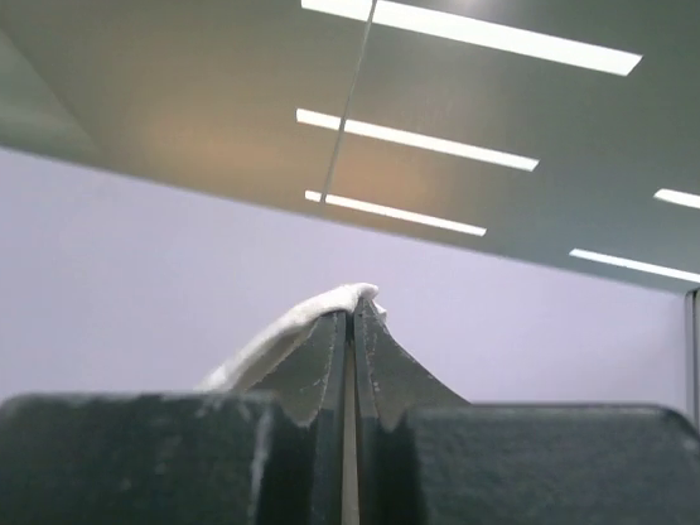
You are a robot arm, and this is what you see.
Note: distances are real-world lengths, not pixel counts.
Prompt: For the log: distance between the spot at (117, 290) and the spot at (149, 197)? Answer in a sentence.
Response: They're about 11.7 cm apart.

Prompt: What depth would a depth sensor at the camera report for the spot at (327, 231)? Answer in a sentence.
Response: That's 59.4 cm.

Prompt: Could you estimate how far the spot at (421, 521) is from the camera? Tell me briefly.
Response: About 3.1 cm from the camera.

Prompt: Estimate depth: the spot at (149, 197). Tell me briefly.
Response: Estimated at 59.2 cm.

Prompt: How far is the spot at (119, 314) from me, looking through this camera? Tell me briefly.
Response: Depth: 55.0 cm.

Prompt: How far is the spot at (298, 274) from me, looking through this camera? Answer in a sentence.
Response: It's roughly 57.7 cm from the lens.

